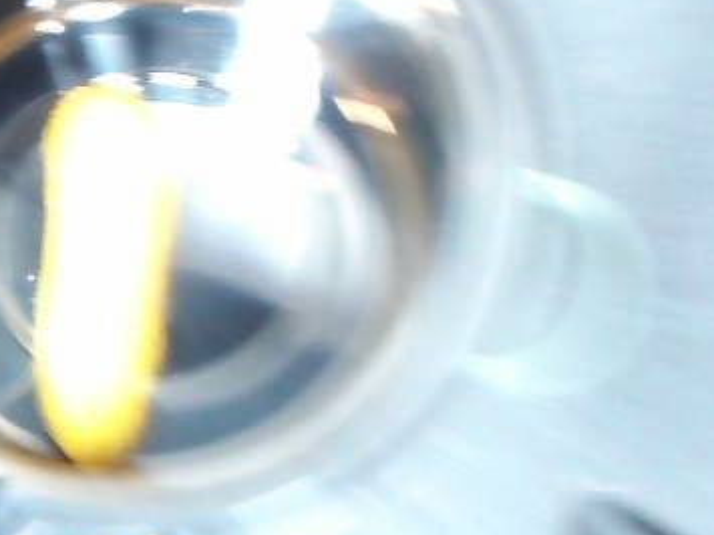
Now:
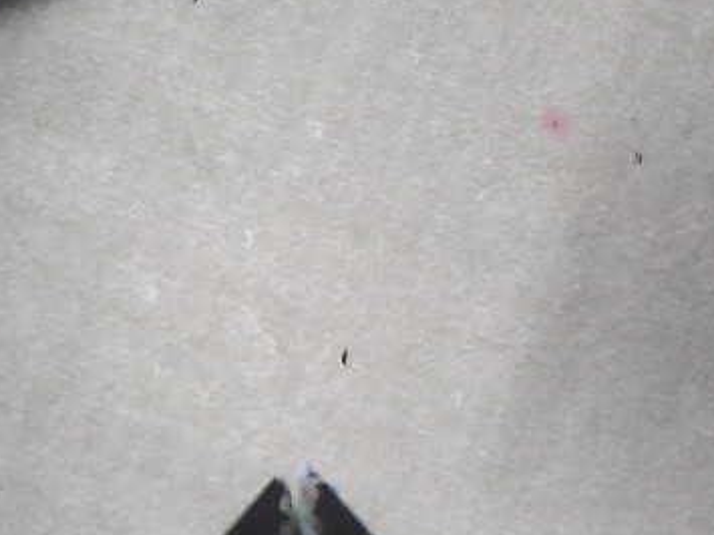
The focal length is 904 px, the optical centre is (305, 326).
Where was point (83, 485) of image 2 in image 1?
out of view
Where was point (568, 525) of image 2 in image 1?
out of view
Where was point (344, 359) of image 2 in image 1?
out of view
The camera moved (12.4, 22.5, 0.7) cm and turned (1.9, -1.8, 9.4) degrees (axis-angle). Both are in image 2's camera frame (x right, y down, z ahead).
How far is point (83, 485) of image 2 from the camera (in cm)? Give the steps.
Same point in image 1: out of view, so can't triangulate
Depth: about 34.5 cm
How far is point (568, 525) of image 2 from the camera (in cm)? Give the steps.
Same point in image 1: out of view, so can't triangulate
Depth: about 34.8 cm
